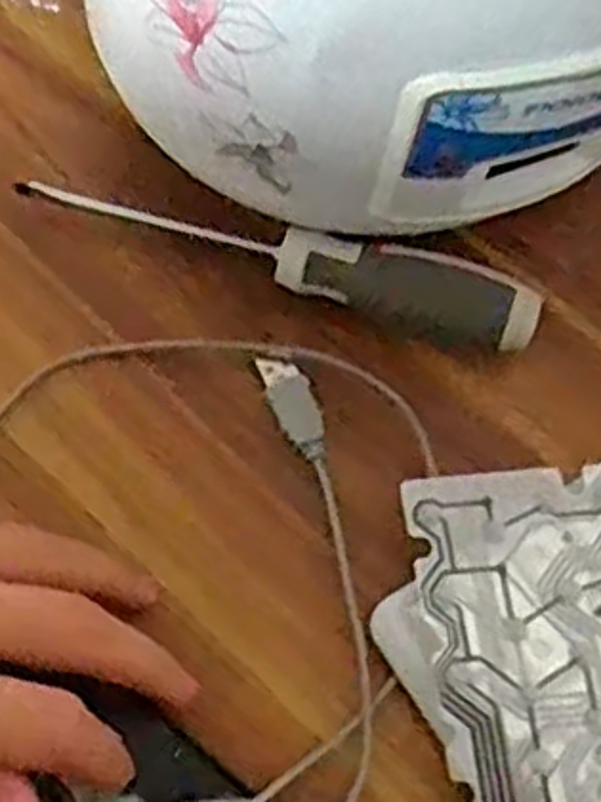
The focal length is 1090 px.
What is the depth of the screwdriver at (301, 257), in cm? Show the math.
Opposite edges: (23, 181), (526, 348)
Physical size across the line of sight ≈ 18.5 cm
Apparent size = √((526 − 23)² + (348 − 181)²) = 530 px
Distance = focal length × physical size / apparent size = 1090 × 18.5 / 530 = 38.0 cm
